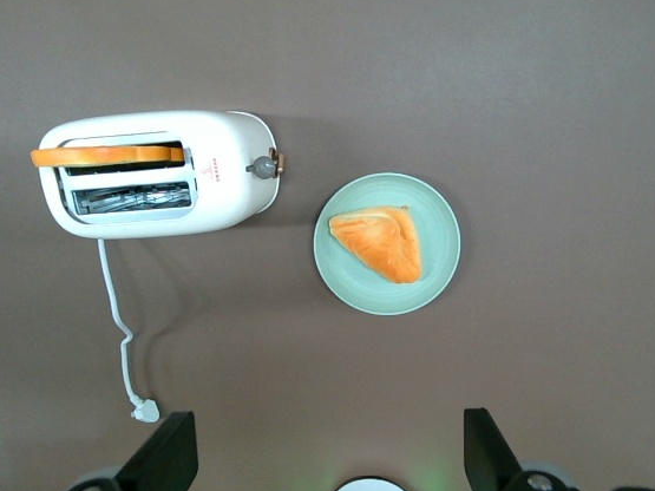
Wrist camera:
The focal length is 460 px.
**Question:** If an outpainting tool extended the scene outward past the small grey knob near column 264, row 167, away from the toaster near column 157, row 171, which border would grow, left or right?
**Answer:** right

**Question:** Right or left: which direction should I push the toaster near column 157, row 171 to close its gap with the photo's centre line?
**Answer:** right

